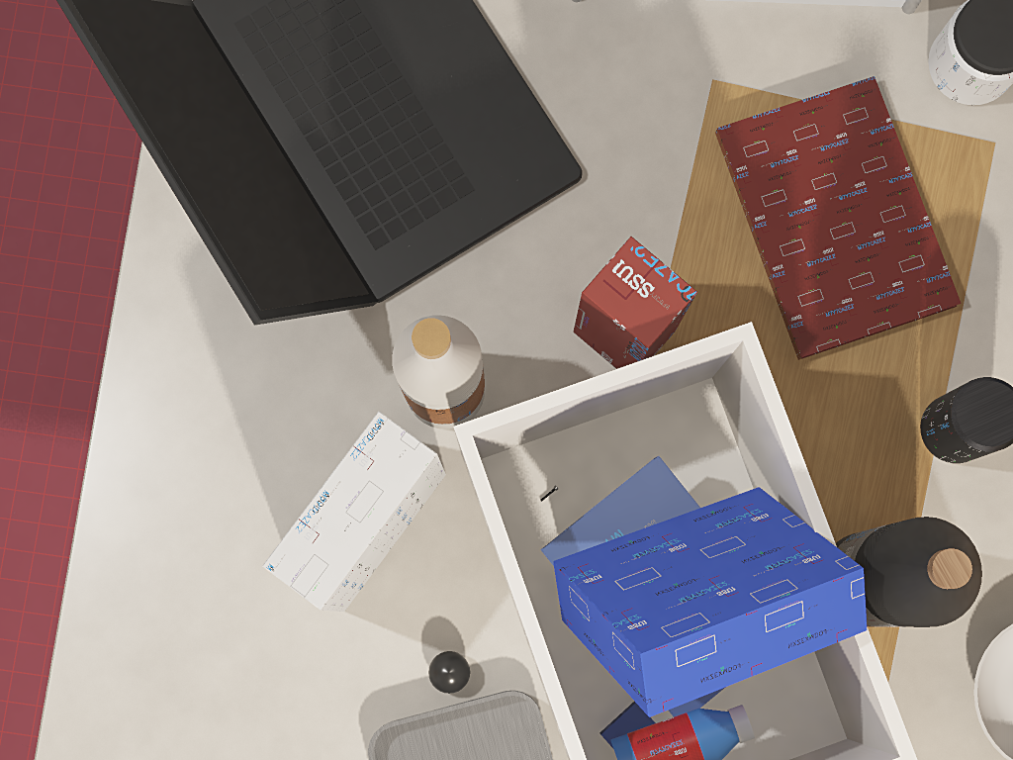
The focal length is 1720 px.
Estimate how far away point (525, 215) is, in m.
1.654
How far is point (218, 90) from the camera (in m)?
1.608
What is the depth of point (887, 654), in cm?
159.4
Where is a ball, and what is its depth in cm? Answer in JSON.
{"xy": [449, 672], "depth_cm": 155.5}
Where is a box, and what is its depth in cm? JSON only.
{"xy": [632, 306], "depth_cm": 143.6}
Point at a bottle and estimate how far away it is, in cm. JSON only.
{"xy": [916, 572], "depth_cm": 132.8}
